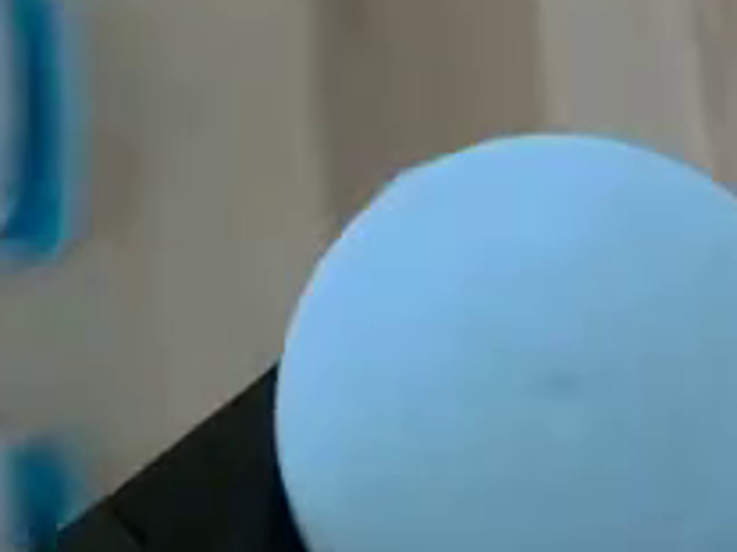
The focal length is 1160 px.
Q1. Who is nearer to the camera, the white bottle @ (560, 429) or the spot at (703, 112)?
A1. The white bottle @ (560, 429).

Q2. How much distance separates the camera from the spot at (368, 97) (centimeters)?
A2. 35.0 centimeters.

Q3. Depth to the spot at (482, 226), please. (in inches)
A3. 3.3 inches.

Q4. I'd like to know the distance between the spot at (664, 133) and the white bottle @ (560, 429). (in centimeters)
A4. 26.2 centimeters.

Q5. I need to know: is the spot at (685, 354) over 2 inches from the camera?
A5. Yes.

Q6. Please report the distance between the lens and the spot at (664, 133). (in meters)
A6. 0.326 meters.

